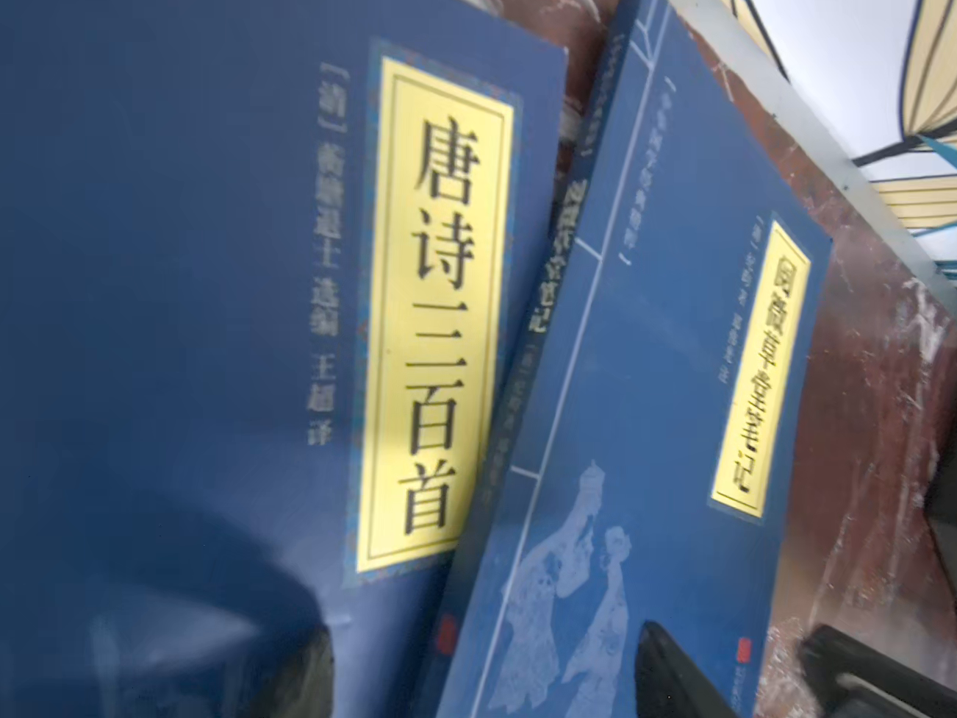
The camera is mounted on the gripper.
**How much approach distance remains between the fingertips and the navy book at column 625, row 526? (Unit: m)**
0.035

**For the next grasp on the navy book at column 625, row 526, shift left or shift right?**
right

